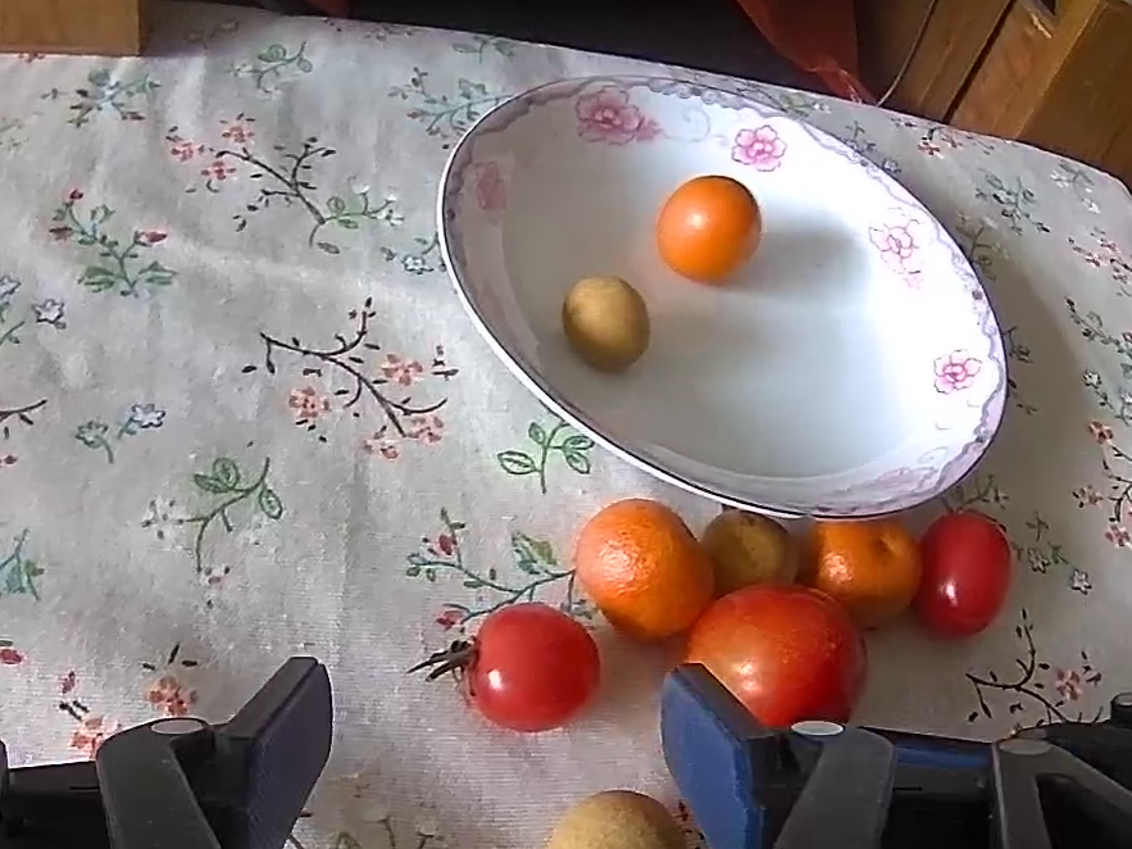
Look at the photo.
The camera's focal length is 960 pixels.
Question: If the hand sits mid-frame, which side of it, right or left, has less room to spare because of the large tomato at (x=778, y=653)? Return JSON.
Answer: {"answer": "right"}

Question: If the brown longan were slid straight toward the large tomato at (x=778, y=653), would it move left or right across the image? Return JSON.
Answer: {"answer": "right"}

